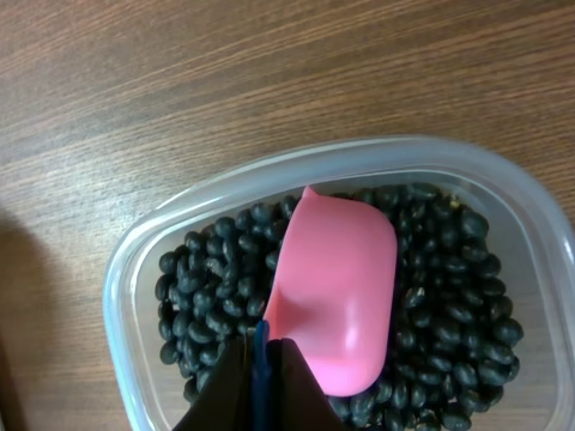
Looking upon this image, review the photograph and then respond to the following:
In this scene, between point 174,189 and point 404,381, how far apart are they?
0.489ft

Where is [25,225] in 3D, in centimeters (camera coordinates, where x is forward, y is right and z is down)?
(24.5, -17.4, 0.7)

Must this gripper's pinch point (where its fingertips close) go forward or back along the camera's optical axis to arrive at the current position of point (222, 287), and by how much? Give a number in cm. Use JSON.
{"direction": "forward", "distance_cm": 5.2}

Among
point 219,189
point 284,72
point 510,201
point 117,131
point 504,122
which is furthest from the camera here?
point 117,131

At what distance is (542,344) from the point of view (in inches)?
7.06

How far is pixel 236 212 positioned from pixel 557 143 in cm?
13.9

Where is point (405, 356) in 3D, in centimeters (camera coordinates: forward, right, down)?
(15.1, 4.5, 5.4)

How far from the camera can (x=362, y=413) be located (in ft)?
0.486

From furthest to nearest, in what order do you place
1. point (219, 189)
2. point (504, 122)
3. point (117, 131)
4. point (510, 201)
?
1. point (117, 131)
2. point (504, 122)
3. point (219, 189)
4. point (510, 201)

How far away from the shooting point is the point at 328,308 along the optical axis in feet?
0.415

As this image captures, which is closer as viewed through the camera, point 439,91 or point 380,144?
point 380,144

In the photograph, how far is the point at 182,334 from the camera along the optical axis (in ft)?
0.505

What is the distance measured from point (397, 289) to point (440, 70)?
0.101 meters

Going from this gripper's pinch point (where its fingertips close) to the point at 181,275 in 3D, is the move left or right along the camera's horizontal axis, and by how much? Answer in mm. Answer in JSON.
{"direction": "left", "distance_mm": 37}

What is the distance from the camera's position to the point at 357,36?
18.5 centimetres

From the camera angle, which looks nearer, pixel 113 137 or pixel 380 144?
pixel 380 144

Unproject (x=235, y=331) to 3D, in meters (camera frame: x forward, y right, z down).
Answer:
(0.147, -0.020, 0.044)

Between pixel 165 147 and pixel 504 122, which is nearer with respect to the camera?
pixel 504 122

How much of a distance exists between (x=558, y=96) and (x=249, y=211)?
139mm

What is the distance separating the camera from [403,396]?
14.7 cm

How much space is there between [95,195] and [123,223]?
26mm

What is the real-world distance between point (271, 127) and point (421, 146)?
98 millimetres

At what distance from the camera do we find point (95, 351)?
0.241 m

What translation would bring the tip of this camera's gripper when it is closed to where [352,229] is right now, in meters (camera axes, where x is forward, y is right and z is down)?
(0.038, 0.028, -0.030)

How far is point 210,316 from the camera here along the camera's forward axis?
0.148m

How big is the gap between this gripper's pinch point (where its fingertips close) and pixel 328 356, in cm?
3.9

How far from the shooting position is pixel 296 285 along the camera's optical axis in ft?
0.417
